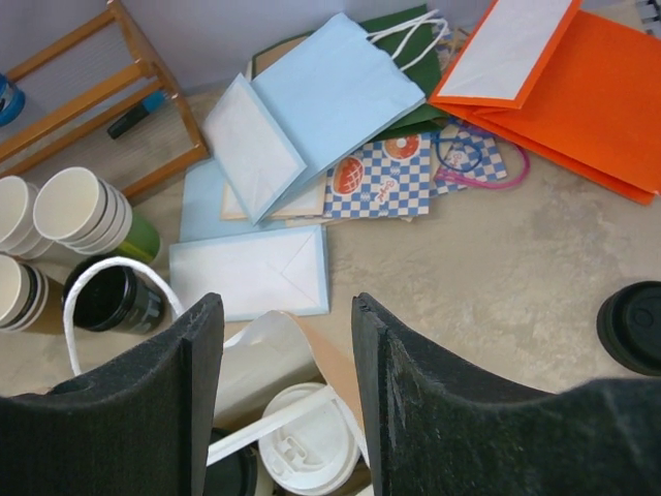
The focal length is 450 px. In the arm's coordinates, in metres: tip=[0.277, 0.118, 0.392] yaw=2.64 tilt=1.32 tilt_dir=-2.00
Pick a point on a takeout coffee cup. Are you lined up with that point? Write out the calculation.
Takeout coffee cup: pixel (310, 444)
Spot straight below the gripper: (392, 404)
Gap right in the picture: about -0.059 m
Gap up in the picture: about -0.042 m
Picture right, in the arm's axes = (cos(yaw), sin(yaw)) = (cos(2.64), sin(2.64)) = (-0.877, 0.481)
Picture up, in the arm's axes = (-sin(yaw), cos(yaw)) = (-0.481, -0.877)
Move = gap right * picture right + gap up * picture up = -0.059 * (-0.877, 0.481) + (-0.042) * (-0.481, -0.877) = (0.072, 0.008) m
Goal = tip + move = (0.277, 0.118) + (0.072, 0.008) = (0.349, 0.126) m
Length of the move = sqrt(0.072^2 + 0.008^2) = 0.072 m
Lined up (within 0.02 m)? 0.072 >= 0.02, so no
